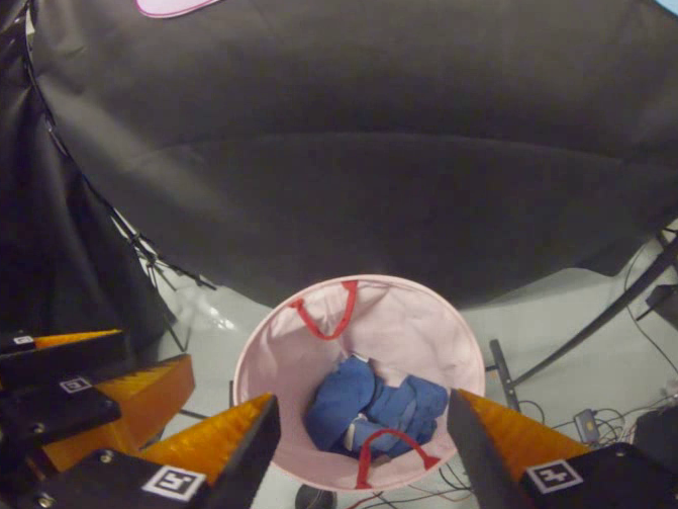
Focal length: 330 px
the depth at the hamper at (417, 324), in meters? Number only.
0.606
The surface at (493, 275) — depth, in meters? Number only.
0.772
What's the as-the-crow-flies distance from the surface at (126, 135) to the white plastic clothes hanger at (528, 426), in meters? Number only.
not found
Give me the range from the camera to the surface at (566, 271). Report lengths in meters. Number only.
0.999
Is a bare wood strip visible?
nope
